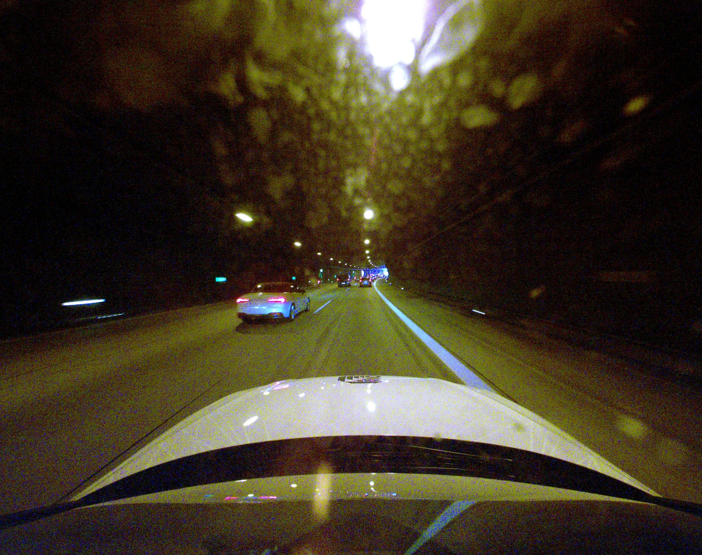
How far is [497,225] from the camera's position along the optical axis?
996cm

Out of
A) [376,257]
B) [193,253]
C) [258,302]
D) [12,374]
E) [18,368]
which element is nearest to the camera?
[12,374]

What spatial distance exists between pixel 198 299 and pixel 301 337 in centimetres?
1386

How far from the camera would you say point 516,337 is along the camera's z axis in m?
6.29

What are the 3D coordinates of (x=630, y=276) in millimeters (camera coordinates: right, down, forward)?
(5346, 15, 5110)

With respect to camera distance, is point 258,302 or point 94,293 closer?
point 258,302

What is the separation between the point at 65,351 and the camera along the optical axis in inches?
223

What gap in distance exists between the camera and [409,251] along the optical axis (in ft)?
89.2

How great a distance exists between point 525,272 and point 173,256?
1748 centimetres

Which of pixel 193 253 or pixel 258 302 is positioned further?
pixel 193 253

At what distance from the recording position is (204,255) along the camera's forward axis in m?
18.3

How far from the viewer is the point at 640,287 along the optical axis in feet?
16.3

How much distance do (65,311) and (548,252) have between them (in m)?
16.2

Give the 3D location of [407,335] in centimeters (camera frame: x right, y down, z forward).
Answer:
(132, 150, 676)

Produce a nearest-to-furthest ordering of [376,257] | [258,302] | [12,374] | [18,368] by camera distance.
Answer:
[12,374]
[18,368]
[258,302]
[376,257]

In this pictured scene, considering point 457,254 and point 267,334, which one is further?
point 457,254

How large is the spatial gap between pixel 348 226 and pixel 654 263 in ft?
51.1

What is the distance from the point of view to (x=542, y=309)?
7719mm

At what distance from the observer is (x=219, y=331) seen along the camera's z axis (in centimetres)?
769

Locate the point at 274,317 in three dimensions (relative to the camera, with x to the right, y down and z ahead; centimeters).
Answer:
(-244, 123, 786)

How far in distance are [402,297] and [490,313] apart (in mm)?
9190

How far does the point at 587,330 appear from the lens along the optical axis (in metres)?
6.13

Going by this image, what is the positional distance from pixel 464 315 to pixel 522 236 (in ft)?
11.2
